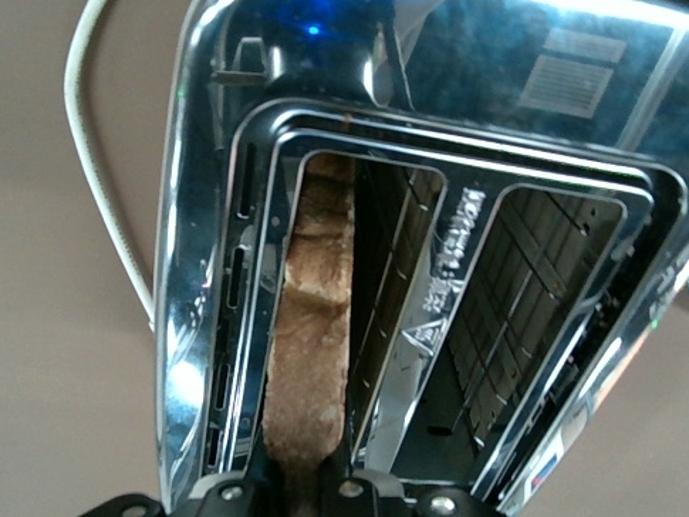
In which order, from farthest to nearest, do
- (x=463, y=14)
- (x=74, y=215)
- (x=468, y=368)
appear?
(x=74, y=215), (x=468, y=368), (x=463, y=14)

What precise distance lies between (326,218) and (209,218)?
0.033m

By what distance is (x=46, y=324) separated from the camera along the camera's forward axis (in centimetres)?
38.5

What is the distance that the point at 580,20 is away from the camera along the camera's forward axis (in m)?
0.116

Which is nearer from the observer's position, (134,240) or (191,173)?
(191,173)

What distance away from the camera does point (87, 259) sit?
0.357 meters

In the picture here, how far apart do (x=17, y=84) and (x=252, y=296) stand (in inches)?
8.94

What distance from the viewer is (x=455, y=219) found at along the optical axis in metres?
0.145

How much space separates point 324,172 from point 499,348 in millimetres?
92

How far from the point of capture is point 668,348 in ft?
1.456

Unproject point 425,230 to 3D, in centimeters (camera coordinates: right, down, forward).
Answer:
(2.2, -0.8, 14.9)

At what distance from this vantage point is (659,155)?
0.449 feet

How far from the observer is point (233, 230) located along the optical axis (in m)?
0.143

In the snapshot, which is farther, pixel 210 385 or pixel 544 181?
pixel 210 385

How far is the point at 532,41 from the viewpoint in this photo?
0.118 metres

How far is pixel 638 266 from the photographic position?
0.524 ft

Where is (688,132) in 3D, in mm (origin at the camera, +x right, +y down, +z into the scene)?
(85, -31, 134)

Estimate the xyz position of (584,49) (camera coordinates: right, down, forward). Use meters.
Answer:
(0.053, -0.046, 0.119)

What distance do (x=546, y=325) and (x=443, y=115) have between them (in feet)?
0.284

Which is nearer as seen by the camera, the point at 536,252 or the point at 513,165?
the point at 513,165

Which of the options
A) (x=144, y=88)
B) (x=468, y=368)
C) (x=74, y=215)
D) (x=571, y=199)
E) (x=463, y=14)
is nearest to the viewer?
(x=463, y=14)

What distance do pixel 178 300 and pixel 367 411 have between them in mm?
75
